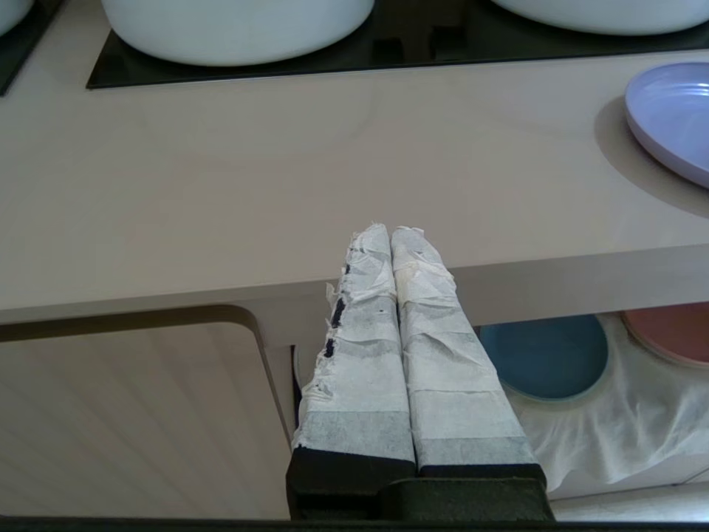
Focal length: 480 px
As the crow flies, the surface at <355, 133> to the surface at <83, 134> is 25.9 cm.
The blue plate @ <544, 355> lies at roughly 78.3 cm from the camera.
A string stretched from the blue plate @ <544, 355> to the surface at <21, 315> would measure 71.3 cm.
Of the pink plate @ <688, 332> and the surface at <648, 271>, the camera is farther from the pink plate @ <688, 332>.
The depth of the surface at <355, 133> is 45.3 cm.
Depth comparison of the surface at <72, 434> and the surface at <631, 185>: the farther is the surface at <72, 434>.
